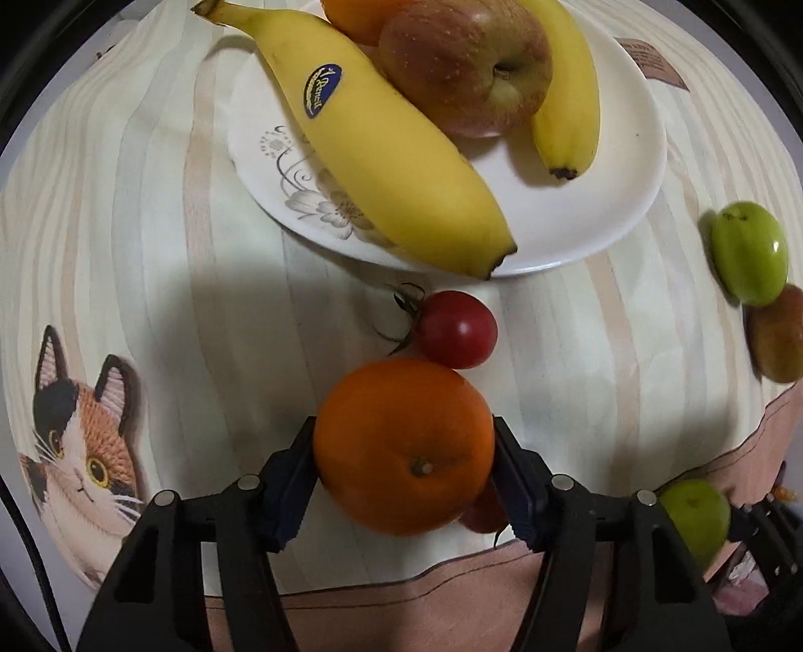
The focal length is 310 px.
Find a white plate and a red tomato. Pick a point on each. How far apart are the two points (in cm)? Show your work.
White plate: pixel (628, 201), depth: about 8.8 cm
Red tomato: pixel (457, 329), depth: about 9.5 cm
Gap in the image plane: about 8.8 cm
Depth gap = 9.5 - 8.8 = 0.7 cm
Straight-line distance = sqrt(gap in the image plane^2 + depth gap^2) = sqrt(8.8^2 + 0.7^2) = 8.8 cm
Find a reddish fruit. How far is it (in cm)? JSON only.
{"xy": [485, 512], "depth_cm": 9.8}
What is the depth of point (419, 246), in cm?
8.3
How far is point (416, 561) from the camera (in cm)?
9.9
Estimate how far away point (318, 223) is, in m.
0.095
